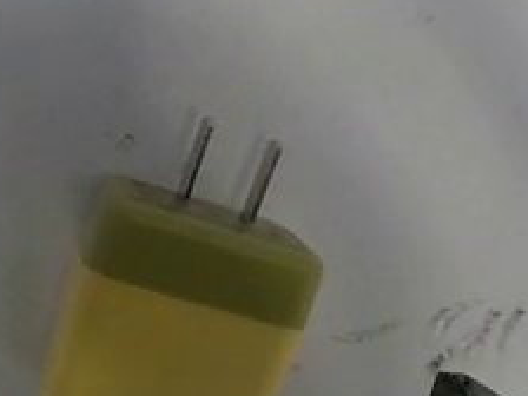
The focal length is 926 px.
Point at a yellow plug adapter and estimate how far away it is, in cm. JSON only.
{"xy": [178, 326], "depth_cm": 15.7}
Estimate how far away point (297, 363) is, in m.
0.191
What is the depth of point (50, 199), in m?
0.171
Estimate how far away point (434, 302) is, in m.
0.194
